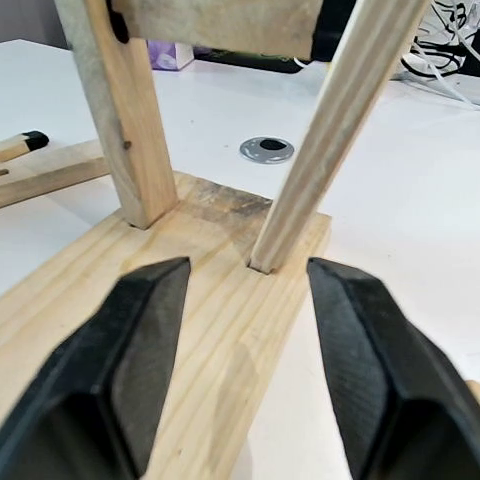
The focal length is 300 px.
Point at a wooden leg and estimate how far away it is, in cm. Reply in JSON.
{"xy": [114, 69], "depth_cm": 14.3}
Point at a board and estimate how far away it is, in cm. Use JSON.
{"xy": [241, 310], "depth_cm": 15.0}
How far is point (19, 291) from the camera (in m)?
0.16
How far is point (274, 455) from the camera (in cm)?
12.7
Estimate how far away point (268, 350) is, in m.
0.14
